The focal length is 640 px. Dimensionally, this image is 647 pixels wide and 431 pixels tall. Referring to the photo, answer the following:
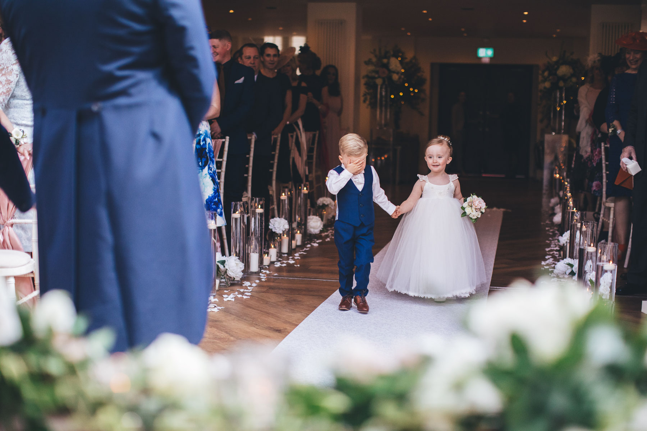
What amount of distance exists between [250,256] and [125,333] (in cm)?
342

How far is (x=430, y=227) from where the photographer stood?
4.04 m

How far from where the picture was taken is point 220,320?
3.52 m

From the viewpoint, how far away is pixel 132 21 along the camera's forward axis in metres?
1.29

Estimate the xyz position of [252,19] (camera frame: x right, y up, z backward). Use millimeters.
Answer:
(-1456, 4000, -13031)

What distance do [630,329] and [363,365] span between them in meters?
0.35

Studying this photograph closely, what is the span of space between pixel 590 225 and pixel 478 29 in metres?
11.2

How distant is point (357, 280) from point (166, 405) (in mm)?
3079

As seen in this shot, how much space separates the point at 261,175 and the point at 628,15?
764 centimetres

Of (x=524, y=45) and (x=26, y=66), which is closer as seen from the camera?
(x=26, y=66)

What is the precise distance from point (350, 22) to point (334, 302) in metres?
7.72

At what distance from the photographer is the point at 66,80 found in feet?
4.34

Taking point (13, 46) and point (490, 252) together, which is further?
point (490, 252)

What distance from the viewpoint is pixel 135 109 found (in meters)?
1.33

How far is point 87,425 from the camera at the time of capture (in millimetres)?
740

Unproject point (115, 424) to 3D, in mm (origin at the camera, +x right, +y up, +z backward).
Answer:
(-234, -235, -717)

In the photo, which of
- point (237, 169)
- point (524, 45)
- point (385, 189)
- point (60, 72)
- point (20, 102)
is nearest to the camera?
point (60, 72)

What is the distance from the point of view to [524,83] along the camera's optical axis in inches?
613

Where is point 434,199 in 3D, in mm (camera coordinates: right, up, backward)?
(719, 102, -4152)

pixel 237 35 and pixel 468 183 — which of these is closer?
pixel 468 183

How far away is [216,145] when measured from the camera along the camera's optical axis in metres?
4.64

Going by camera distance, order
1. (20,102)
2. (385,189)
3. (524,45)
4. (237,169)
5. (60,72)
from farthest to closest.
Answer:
(524,45)
(385,189)
(237,169)
(20,102)
(60,72)

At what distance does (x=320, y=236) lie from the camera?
21.5 ft
